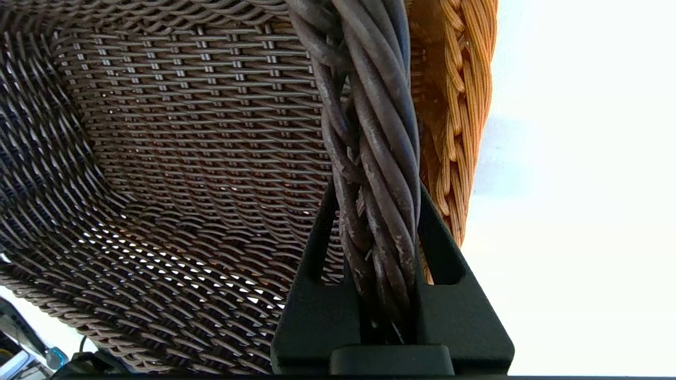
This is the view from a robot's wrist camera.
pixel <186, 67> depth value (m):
0.238
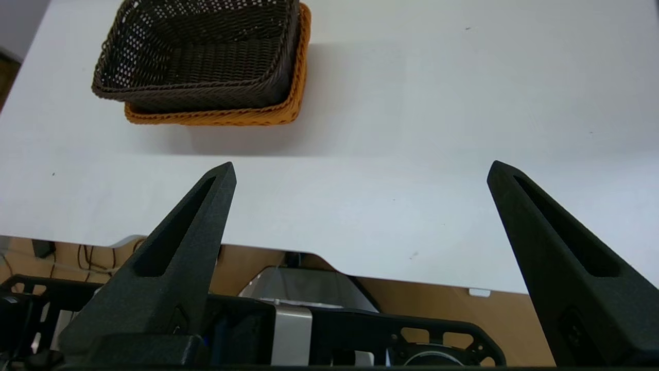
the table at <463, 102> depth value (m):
0.482
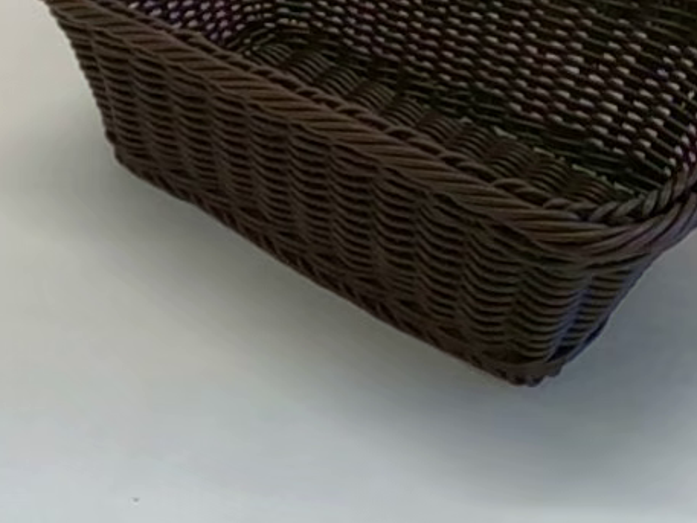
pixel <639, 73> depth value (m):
0.433
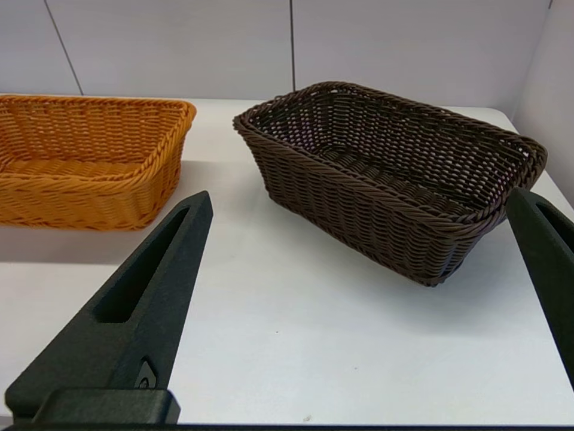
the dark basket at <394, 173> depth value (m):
0.478
